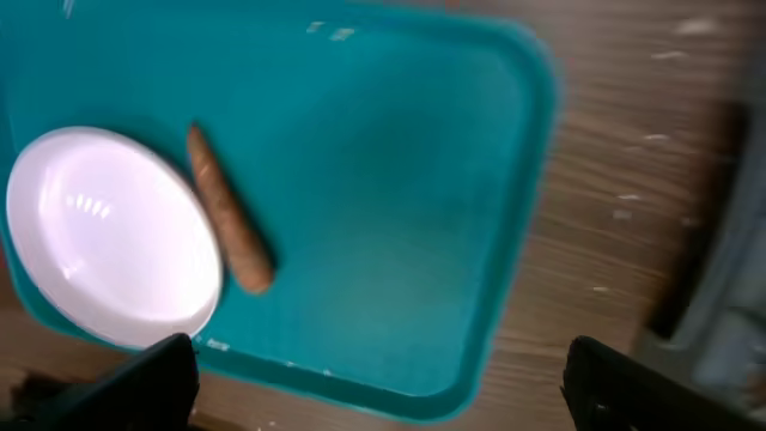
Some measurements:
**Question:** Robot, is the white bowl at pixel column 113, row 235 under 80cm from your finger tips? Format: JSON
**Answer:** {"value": true}

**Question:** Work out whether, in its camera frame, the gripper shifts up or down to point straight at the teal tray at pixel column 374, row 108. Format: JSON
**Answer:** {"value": "up"}

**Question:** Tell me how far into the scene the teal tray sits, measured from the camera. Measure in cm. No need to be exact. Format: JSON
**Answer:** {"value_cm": 25}

